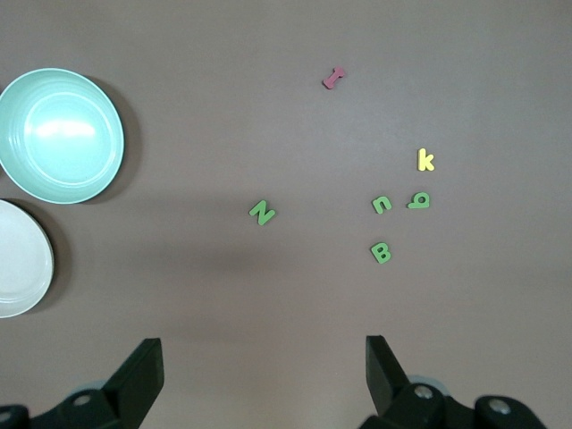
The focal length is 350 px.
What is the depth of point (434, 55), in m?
0.504
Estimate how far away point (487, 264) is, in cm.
55.1
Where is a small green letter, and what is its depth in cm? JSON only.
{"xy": [380, 250], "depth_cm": 55.1}
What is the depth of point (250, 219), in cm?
55.0
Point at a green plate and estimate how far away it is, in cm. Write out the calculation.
Pixel: (60, 124)
Endpoints: (62, 70), (62, 203)
Size in pixels = 203 - 70 = 133 px
True size ≈ 19.6 cm
Distance = focal length × true size / size in pixels = 350 × 19.6 / 133 = 51.6 cm
